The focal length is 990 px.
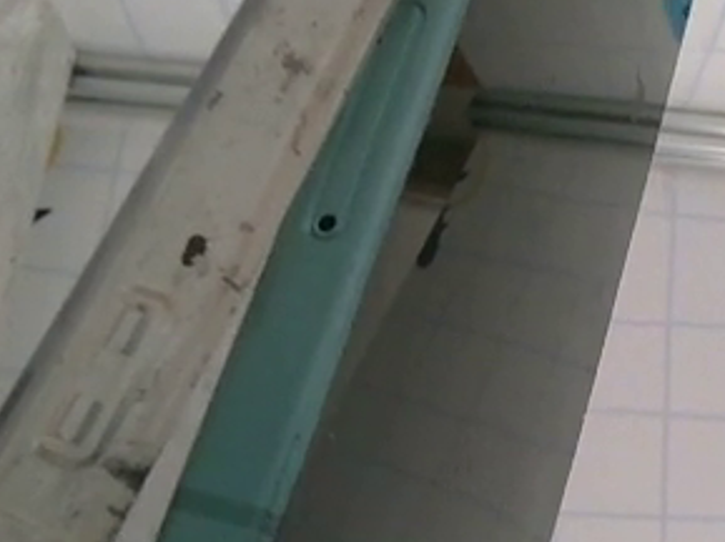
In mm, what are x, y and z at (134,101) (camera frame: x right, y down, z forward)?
(-167, -124, 780)

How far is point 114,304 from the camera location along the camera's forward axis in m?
0.066

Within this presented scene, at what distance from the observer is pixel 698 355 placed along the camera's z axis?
69.2 centimetres

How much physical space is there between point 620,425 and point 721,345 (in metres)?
0.099

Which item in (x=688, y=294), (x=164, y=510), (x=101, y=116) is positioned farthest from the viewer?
(x=101, y=116)

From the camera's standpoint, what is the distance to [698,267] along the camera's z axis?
72.0 centimetres

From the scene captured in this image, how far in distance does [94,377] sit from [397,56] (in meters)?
0.030

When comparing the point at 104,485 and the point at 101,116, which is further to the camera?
the point at 101,116

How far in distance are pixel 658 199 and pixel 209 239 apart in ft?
2.362

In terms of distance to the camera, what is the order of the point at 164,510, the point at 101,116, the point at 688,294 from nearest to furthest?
the point at 164,510
the point at 688,294
the point at 101,116

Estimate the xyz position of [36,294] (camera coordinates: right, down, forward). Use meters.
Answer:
(-0.229, 0.019, 0.738)

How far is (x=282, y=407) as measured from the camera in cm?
6.2

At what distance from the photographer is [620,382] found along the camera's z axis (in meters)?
0.687

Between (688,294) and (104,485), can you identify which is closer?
(104,485)

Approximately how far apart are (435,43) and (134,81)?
736 mm

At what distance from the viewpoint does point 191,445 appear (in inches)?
2.45

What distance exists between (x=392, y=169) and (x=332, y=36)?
0.011 m

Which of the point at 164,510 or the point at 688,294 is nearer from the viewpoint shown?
the point at 164,510

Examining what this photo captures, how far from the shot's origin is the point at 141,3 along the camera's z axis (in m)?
0.726

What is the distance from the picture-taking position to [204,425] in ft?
0.205

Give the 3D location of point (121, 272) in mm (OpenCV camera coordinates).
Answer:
(-15, 0, 67)

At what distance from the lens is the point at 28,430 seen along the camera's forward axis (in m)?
0.065
